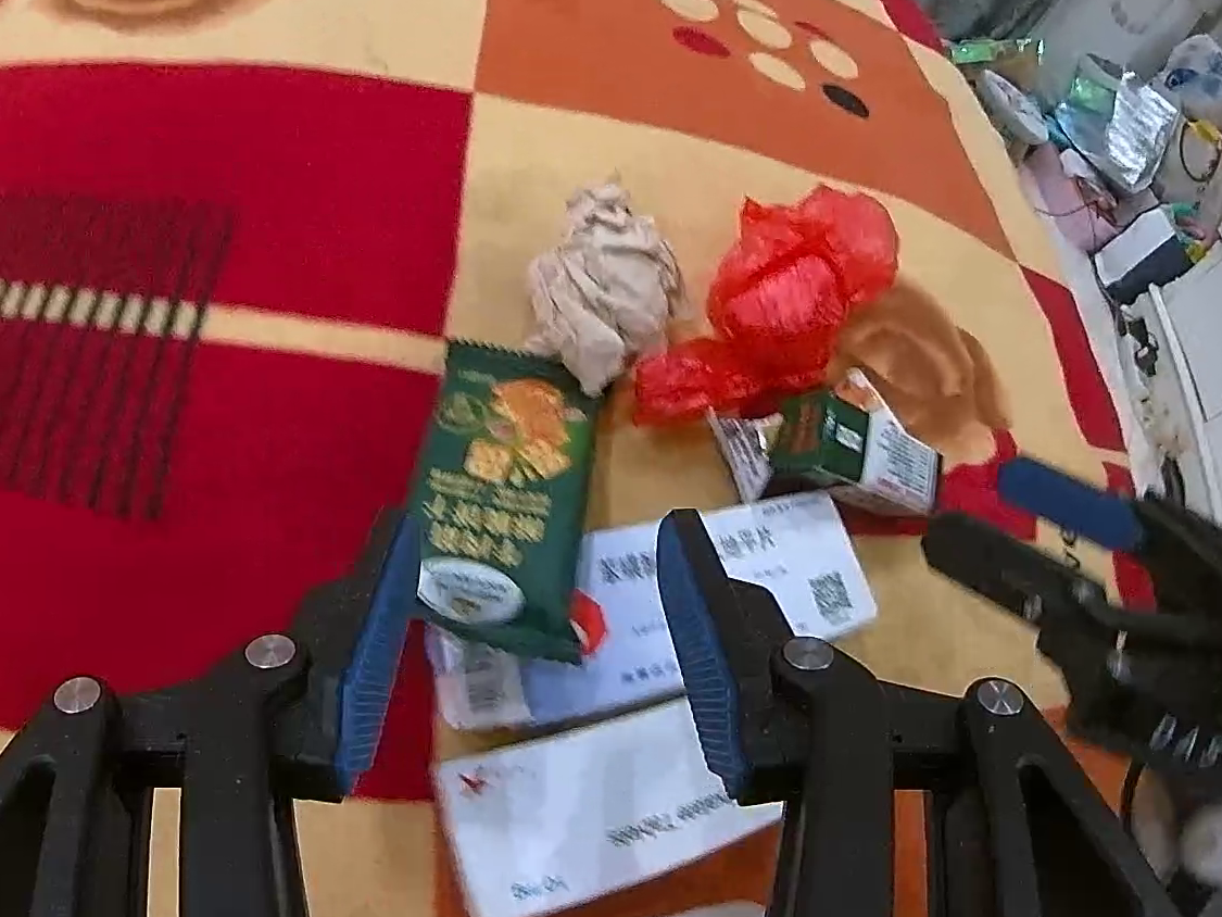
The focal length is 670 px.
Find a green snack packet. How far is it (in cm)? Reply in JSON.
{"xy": [514, 506], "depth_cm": 16.1}
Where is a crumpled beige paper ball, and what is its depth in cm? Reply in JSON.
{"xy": [606, 289], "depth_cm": 19.1}
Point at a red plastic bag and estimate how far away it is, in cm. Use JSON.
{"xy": [785, 300], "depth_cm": 20.0}
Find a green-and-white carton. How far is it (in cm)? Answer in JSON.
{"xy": [856, 452], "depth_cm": 18.3}
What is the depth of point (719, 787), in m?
0.140
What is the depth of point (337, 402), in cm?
18.6
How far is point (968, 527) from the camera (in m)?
0.144
